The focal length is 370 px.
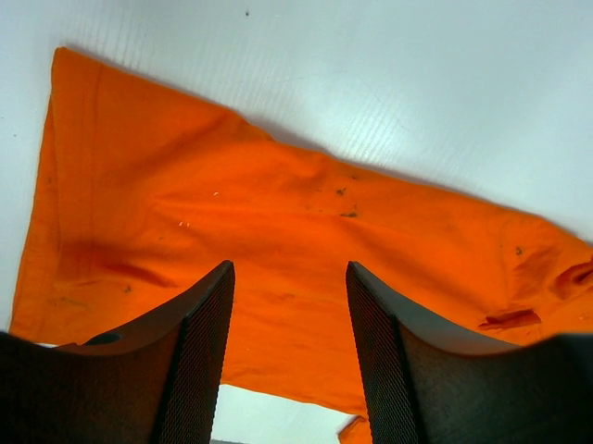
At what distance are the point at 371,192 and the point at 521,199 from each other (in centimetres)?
14.4

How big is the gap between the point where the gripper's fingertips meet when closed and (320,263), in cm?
15.9

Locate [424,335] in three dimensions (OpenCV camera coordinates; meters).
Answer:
(0.026, 0.023, 0.075)

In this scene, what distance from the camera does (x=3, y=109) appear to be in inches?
8.83

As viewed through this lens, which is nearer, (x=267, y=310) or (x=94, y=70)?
(x=94, y=70)

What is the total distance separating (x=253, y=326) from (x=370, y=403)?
244 mm

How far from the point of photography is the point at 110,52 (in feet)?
0.711

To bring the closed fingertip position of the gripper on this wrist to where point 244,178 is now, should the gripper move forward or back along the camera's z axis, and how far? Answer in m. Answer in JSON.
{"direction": "forward", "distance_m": 0.107}

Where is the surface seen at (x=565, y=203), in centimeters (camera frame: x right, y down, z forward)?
(23.9, -1.8, 32.0)

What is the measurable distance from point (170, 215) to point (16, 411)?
0.242 metres

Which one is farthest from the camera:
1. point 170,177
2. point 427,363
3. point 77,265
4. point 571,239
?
point 571,239

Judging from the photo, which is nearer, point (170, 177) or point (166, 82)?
point (166, 82)

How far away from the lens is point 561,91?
0.877 feet

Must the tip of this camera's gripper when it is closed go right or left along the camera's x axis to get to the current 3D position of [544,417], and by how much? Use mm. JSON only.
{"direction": "right", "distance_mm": 30}

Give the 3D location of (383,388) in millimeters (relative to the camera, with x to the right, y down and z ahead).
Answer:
(22, 43, 94)

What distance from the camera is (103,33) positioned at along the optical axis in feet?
0.694

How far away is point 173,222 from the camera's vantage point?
0.891 ft

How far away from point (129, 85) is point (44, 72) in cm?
4.9

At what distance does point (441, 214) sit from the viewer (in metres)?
0.298

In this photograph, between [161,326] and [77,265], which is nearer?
[161,326]

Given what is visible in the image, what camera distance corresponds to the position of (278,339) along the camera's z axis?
0.354 metres

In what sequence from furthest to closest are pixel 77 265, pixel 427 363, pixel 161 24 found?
pixel 77 265
pixel 161 24
pixel 427 363

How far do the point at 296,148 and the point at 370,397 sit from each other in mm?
179

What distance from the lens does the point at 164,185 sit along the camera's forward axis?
0.255m

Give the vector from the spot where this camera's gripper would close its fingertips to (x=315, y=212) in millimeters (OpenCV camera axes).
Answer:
(17, -27, 121)

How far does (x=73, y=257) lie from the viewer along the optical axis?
27.3cm

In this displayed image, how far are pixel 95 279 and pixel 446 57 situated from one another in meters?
0.304
